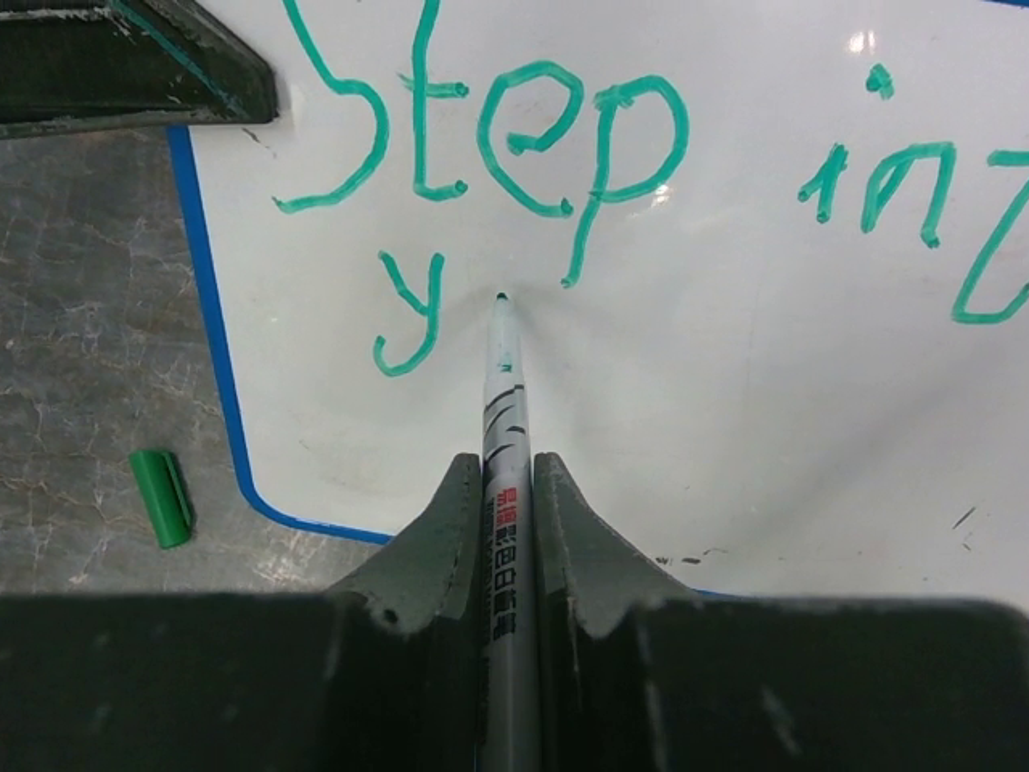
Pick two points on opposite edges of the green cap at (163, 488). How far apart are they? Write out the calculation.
Real size ≈ 4.2 cm
Edges: (149, 449), (183, 545)
Apparent size = √((183 - 149)² + (545 - 449)²) = 102 px
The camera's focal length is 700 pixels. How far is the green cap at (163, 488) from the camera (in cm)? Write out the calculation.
Depth = focal length · real size / apparent size = 700 · 4.2 / 102 = 28.8 cm
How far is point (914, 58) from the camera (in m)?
0.140
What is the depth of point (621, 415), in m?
0.209
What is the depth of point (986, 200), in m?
0.155
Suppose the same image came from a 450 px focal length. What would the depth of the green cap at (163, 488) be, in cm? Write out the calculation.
Depth = focal length · real size / apparent size = 450 · 4.2 / 102 = 18.5 cm
